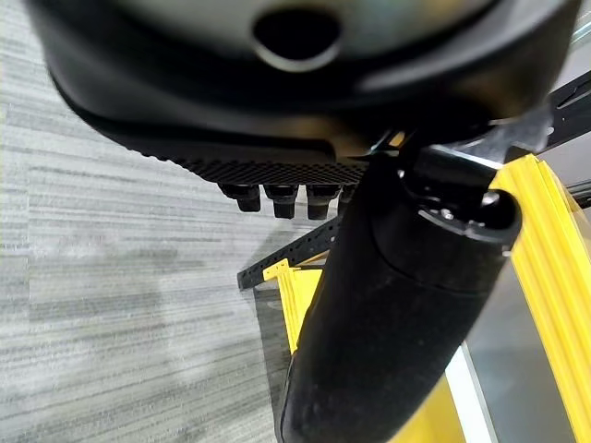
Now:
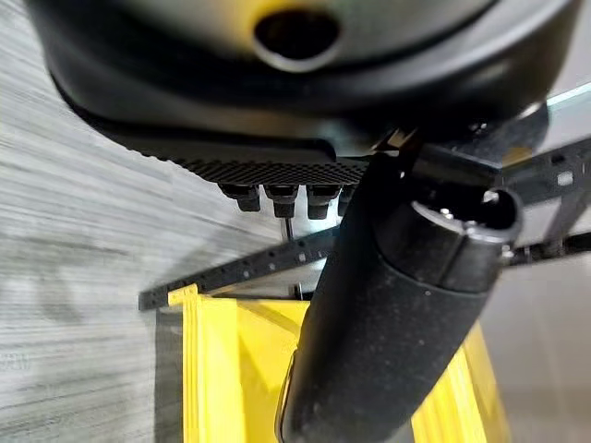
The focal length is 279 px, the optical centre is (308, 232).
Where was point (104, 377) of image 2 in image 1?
[224, 347]
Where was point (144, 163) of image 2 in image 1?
hidden
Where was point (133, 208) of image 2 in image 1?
[218, 200]
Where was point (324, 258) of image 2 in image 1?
hidden
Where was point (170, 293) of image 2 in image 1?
[264, 270]
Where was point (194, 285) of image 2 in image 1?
[284, 259]
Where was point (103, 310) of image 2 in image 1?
[213, 292]
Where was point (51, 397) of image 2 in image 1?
[186, 367]
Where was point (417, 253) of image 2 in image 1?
on the gripper
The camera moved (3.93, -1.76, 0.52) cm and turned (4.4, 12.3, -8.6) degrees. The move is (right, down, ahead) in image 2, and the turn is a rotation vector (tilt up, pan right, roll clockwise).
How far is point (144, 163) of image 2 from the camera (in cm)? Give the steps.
Match in image 1: hidden, so can't triangulate
Estimated depth ≈ 72.1 cm
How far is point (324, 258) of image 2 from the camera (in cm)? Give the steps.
Match in image 1: hidden, so can't triangulate
Estimated depth ≈ 40.9 cm
